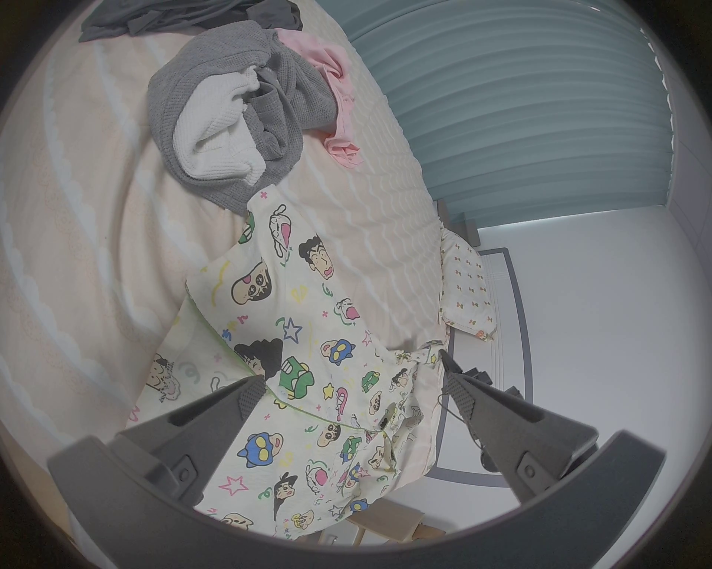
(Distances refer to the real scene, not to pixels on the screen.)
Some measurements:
Estimate the distance that separates the spot at (383, 135) and the spot at (343, 379).
0.751 m.

what depth is the spot at (444, 276) at
0.975 m.

Need to know the nearer one: the spot at (445, 314) or the spot at (239, 329).
The spot at (239, 329).

Need depth of the spot at (383, 135) from the camera.
0.577 m.

Need to know the nearer one: the spot at (226, 293) or the spot at (343, 379).
The spot at (226, 293).

Find the distance between the spot at (288, 455) and the camera.
0.173 m.

